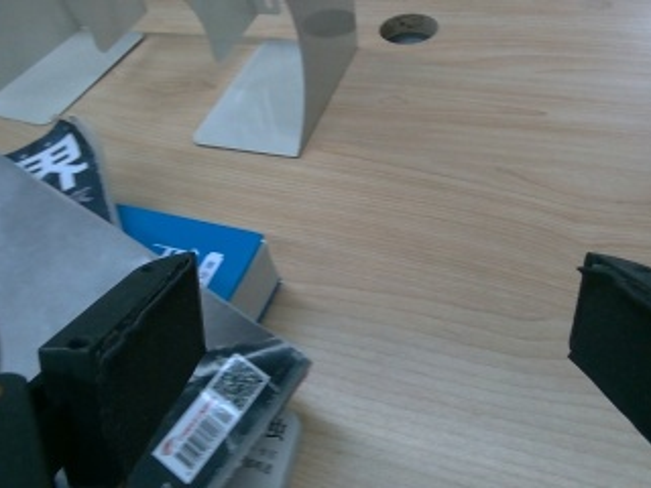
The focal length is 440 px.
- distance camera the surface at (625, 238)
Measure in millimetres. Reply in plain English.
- The camera is 218 mm from the surface at (625, 238).
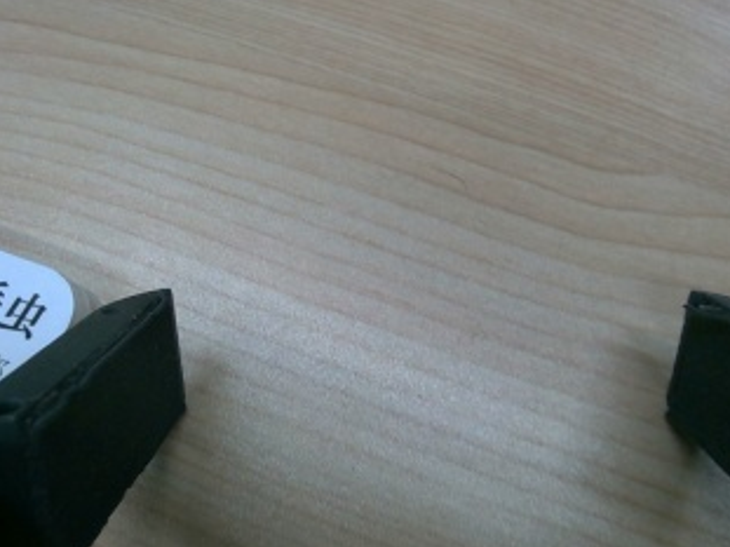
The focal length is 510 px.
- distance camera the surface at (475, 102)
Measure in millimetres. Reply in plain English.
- The camera is 124 mm from the surface at (475, 102).
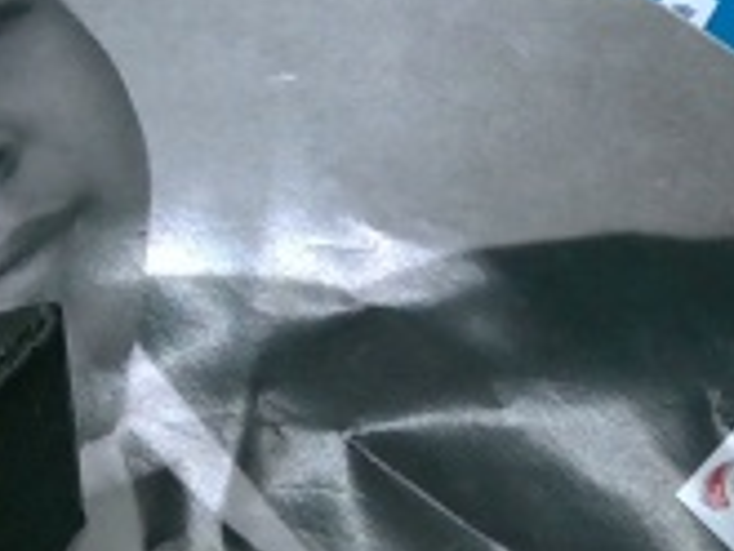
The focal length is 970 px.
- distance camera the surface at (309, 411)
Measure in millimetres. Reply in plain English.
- The camera is 98 mm from the surface at (309, 411).
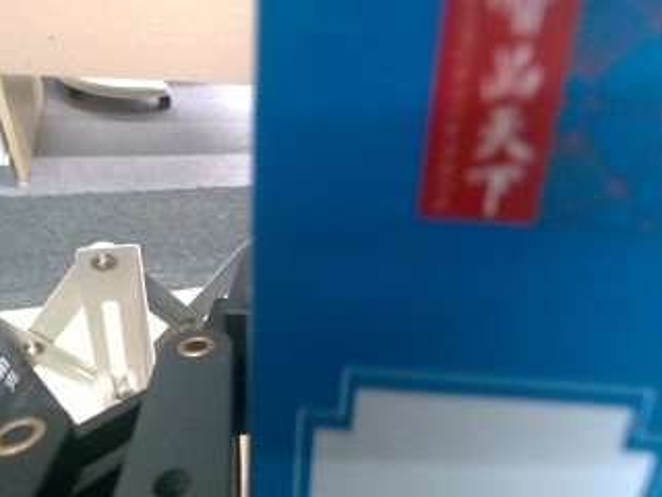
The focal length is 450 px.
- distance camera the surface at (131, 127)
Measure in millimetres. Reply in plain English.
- The camera is 1653 mm from the surface at (131, 127).
